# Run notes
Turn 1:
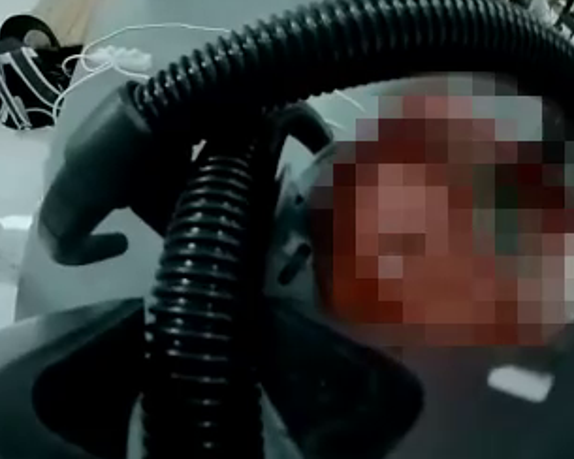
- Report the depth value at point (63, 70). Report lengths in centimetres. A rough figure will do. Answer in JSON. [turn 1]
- {"value_cm": 69}
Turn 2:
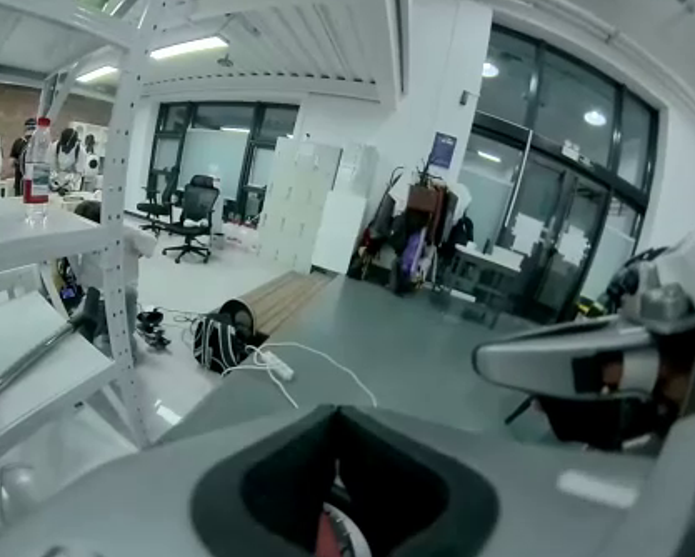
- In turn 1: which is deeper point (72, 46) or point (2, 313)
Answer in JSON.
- {"value": "point (72, 46)"}
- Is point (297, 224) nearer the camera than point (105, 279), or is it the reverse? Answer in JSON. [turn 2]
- {"value": "point (105, 279)"}
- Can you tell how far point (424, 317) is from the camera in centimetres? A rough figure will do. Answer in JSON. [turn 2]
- {"value_cm": 258}
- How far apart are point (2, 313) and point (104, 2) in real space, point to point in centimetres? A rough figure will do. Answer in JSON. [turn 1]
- {"value_cm": 141}
